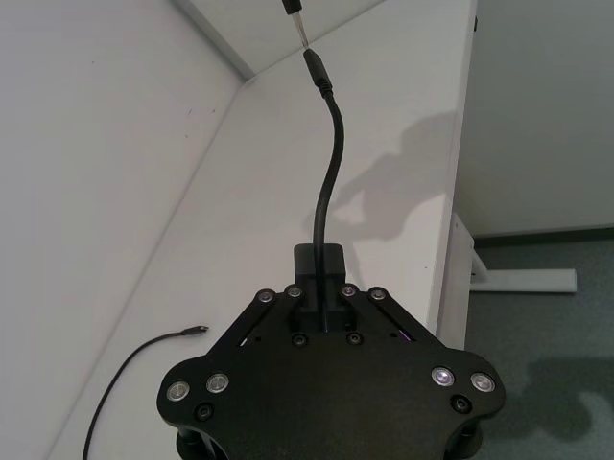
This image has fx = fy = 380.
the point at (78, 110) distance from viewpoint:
19.9 in
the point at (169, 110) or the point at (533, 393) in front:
the point at (169, 110)
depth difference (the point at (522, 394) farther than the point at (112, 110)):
9.7 in
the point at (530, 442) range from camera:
28.9 in
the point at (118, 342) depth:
18.9 in
